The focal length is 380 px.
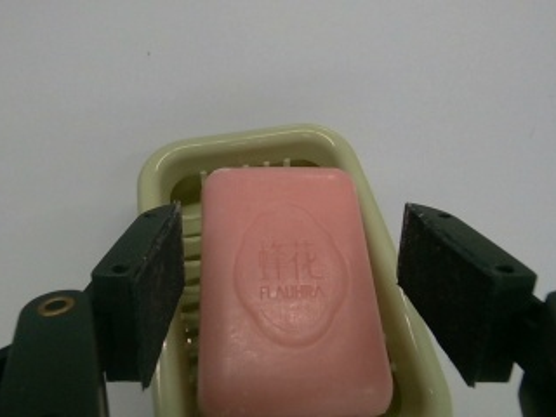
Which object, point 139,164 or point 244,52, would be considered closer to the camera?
point 139,164

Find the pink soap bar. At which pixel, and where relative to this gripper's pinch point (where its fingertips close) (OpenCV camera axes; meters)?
[292,287], offset (0.002, 0.014, -0.009)

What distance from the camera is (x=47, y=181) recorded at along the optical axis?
16.5 cm

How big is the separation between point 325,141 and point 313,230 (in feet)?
0.166

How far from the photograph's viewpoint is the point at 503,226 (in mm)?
177

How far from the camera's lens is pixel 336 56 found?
219 mm

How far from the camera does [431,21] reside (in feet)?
0.789

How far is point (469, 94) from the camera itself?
214 mm

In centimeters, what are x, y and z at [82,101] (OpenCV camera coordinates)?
(-10.1, -5.5, 18.8)

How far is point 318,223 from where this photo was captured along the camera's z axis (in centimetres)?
11.6

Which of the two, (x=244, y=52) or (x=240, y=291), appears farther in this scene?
(x=244, y=52)

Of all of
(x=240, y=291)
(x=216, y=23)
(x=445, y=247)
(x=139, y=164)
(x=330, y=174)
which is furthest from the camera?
(x=216, y=23)

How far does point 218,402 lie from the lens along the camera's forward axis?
3.63 inches

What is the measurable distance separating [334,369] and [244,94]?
0.148 meters

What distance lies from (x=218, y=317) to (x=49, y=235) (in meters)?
0.099

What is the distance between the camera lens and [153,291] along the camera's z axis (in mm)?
73

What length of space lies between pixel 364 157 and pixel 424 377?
10.6 centimetres

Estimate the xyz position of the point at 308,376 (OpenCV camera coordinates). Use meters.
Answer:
(0.007, 0.042, 0.095)
